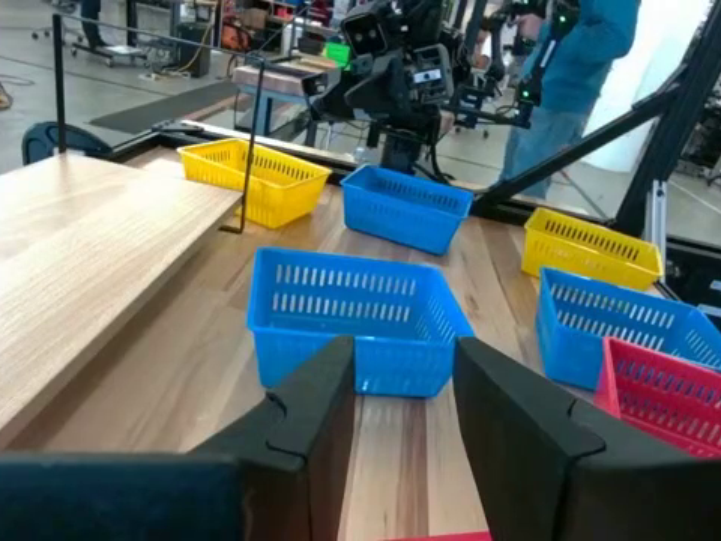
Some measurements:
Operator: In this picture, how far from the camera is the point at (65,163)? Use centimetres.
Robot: 50.1 centimetres.
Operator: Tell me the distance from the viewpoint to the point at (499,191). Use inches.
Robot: 29.1 inches.
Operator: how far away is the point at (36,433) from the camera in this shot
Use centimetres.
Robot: 26.3 centimetres.
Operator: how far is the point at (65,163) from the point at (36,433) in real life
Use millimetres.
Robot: 334 millimetres.
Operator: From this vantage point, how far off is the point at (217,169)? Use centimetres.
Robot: 54.6 centimetres.
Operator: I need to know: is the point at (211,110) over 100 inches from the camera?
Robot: Yes.
